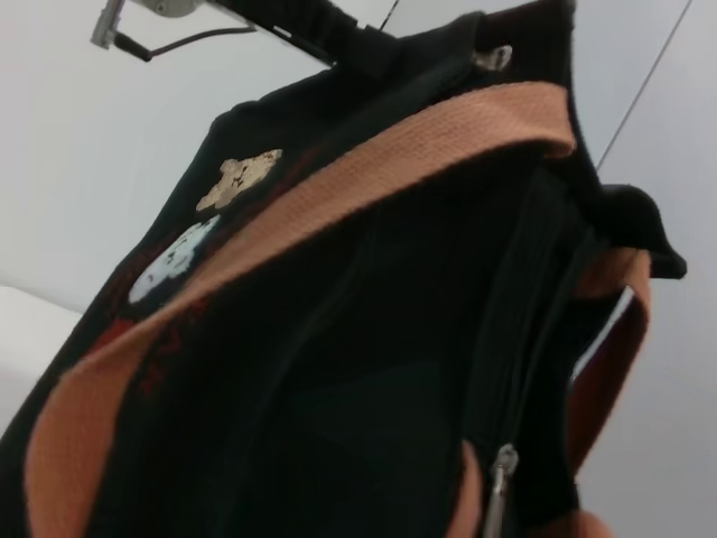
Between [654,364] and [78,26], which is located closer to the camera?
[654,364]

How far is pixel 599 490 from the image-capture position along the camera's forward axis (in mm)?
567

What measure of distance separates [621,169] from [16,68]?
0.602m

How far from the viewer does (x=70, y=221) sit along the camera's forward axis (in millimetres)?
766

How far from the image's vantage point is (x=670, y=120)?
2.136ft

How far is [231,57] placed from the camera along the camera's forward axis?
31.46 inches

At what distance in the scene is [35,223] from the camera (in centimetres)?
74.7

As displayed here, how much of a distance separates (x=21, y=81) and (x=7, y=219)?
14.6cm

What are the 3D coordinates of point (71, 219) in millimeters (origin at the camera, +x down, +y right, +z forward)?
(-58, -330, 766)

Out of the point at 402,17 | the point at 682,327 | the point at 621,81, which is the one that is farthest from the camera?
the point at 402,17

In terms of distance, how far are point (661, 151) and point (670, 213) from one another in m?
0.066

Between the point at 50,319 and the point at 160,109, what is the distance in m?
0.262

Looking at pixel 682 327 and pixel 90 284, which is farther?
pixel 90 284

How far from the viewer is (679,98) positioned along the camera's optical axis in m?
0.656

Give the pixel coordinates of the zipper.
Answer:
[528, 280]

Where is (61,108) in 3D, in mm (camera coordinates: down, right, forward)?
(-170, -319, 717)

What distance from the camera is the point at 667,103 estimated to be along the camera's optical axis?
659mm

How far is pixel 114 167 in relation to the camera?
0.771 meters
